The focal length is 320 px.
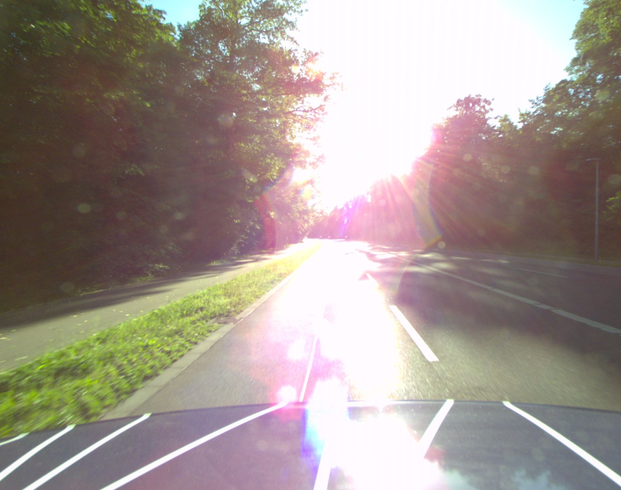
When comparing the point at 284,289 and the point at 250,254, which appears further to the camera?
the point at 250,254

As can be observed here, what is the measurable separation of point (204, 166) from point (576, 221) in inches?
1232

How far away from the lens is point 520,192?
36.7 metres

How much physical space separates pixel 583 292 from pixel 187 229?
682 inches

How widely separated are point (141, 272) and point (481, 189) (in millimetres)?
41412

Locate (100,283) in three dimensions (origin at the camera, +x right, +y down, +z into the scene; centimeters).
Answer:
(-660, 121, 1103)

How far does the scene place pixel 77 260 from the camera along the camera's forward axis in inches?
432

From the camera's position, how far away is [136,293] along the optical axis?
10.4 meters

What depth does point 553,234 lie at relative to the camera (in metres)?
25.3

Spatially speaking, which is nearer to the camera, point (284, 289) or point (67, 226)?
point (284, 289)

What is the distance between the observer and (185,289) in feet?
36.1

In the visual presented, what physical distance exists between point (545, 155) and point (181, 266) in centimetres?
3326

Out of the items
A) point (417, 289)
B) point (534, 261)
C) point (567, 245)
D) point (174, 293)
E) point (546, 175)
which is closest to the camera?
point (417, 289)

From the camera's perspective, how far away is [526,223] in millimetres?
26800

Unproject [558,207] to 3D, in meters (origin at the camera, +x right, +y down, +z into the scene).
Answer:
(22.05, -3.28, 26.49)

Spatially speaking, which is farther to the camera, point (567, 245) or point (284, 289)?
point (567, 245)

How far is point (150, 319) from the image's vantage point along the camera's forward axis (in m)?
6.90

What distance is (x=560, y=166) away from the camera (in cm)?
3019

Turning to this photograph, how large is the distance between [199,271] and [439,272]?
11.2m

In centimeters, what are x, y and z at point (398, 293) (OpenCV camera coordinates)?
(254, 136, 895)

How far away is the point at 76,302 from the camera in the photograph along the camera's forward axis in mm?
9205

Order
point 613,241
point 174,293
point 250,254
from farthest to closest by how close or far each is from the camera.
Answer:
point 250,254
point 613,241
point 174,293

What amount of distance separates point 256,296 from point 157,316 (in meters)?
2.74
